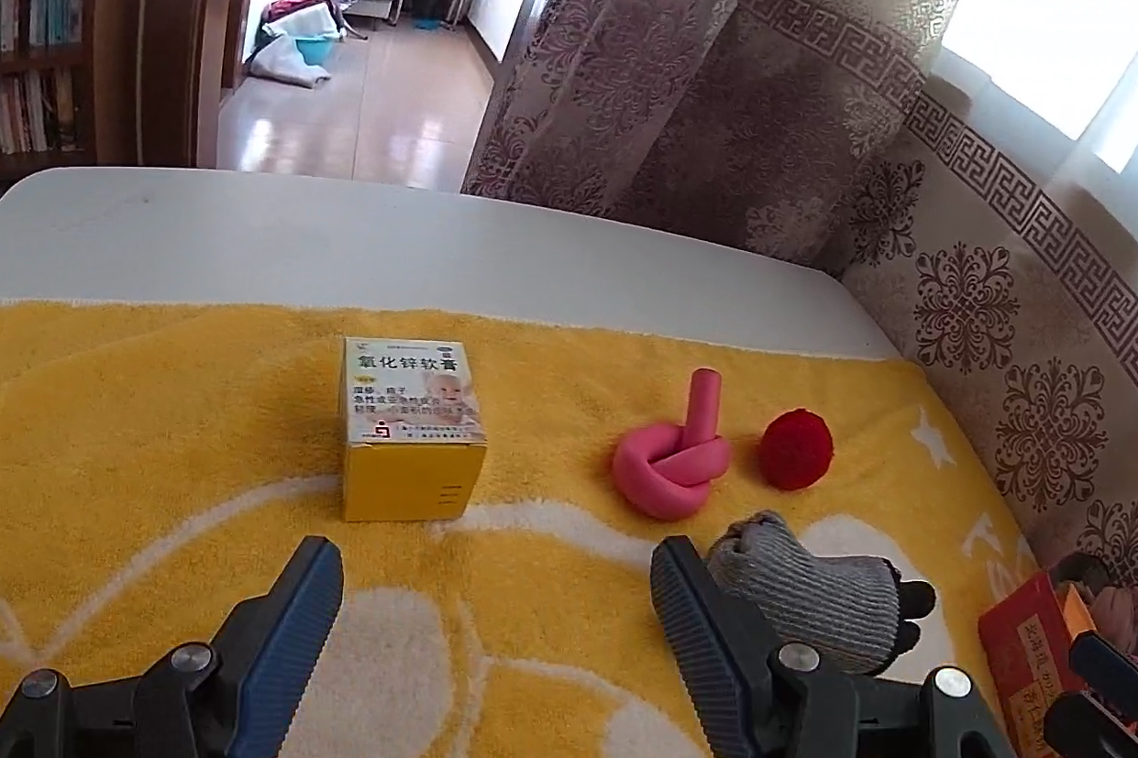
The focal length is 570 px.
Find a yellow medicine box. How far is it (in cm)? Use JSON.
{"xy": [413, 433], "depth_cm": 17.2}
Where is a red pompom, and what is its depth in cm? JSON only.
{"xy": [796, 451], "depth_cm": 25.2}
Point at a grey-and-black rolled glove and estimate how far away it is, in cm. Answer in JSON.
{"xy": [819, 600], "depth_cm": 16.9}
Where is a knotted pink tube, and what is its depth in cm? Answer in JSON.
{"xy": [672, 463], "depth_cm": 23.5}
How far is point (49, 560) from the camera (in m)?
0.14
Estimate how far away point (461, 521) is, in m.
0.20
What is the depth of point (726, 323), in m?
0.38
